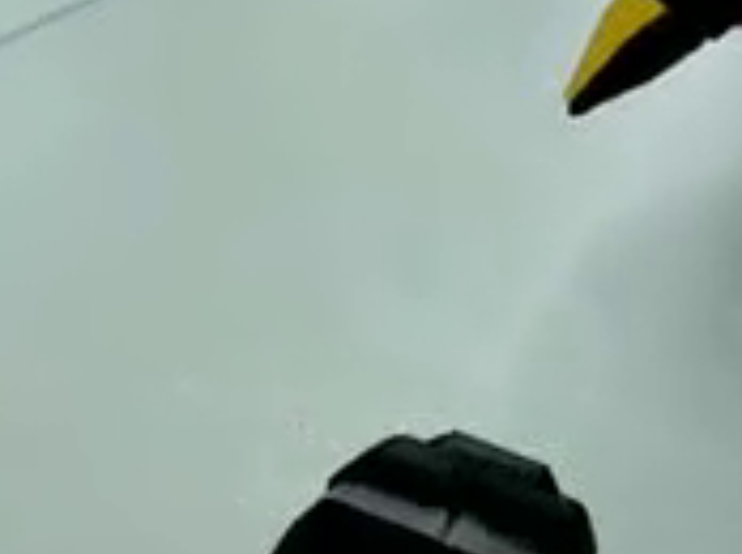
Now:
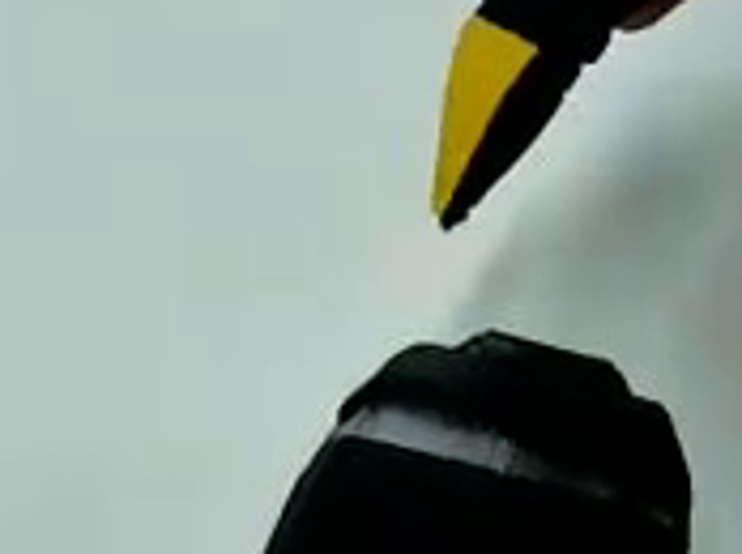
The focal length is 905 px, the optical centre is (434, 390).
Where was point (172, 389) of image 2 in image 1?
[209, 431]
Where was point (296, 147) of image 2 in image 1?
[344, 229]
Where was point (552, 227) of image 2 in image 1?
[560, 331]
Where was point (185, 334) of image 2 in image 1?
[226, 384]
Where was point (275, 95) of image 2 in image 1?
[331, 179]
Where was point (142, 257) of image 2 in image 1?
[196, 311]
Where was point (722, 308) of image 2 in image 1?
[701, 420]
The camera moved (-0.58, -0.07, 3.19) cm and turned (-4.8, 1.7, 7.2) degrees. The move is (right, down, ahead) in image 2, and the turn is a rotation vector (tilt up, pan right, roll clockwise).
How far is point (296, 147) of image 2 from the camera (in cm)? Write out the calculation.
Match in image 1: (344, 229)
Lens distortion: too large to triangulate
Depth ≈ 28.0 cm
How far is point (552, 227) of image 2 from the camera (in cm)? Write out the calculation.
Match in image 1: (560, 331)
Lens distortion: small
Without the rotation = (560, 331) rotated by (4.8, -1.7, -7.2) degrees = (521, 241)
Disparity in x = 521 - 552 = -31 px
Pixels from centre = 521 - 434 = 87 px
Depth = (focal length · move right - pixels from centre · move ahead) / disparity = (905 · (-0.58) - 87 · 3.19) / (-31) = (-524.9 - 277.53) / (-31) = -802.43 / (-31) = 25.9 cm
